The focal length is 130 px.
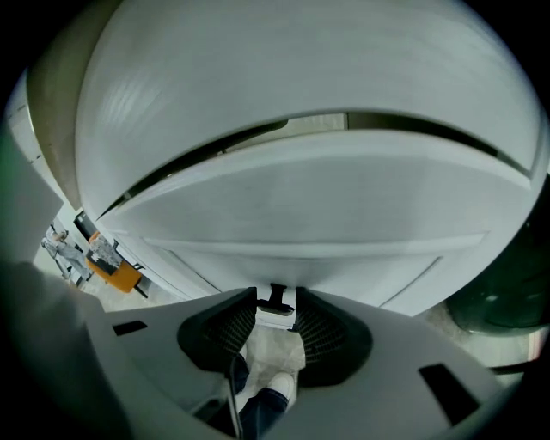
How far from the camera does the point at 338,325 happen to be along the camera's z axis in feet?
0.175
